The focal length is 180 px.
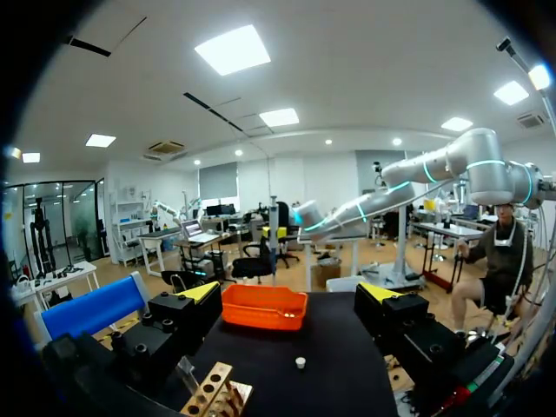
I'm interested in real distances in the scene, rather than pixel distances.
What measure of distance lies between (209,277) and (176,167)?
409.5 cm

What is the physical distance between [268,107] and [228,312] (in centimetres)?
286.8

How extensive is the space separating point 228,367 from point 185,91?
8.490 ft

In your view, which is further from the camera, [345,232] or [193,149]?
[193,149]

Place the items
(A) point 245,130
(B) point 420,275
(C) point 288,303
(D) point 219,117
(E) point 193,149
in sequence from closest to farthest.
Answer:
(C) point 288,303 < (B) point 420,275 < (D) point 219,117 < (A) point 245,130 < (E) point 193,149

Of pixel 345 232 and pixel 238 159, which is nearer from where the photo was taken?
pixel 345 232

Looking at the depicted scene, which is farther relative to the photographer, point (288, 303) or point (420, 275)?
point (420, 275)

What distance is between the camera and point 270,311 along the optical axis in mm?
480

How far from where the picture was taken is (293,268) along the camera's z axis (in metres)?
3.04

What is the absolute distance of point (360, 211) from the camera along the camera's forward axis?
2.203 ft

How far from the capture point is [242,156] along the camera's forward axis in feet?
16.54

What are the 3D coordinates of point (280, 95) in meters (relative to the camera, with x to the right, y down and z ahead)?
(-0.096, -1.711, 2.180)

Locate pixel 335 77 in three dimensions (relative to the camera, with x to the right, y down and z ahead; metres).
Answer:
(0.602, -1.721, 1.741)

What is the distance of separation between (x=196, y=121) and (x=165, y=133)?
749 millimetres

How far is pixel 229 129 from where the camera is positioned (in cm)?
319.7

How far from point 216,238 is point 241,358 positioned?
1.99 m

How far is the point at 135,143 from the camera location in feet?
8.49

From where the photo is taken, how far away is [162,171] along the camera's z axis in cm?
447.3

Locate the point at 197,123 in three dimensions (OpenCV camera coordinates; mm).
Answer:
(-1559, -1630, 2651)

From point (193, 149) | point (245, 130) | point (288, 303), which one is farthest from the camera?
point (193, 149)

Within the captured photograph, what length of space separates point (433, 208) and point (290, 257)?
343.1 centimetres

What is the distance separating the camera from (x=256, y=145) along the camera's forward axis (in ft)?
13.73

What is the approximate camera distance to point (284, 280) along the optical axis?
103.05 inches
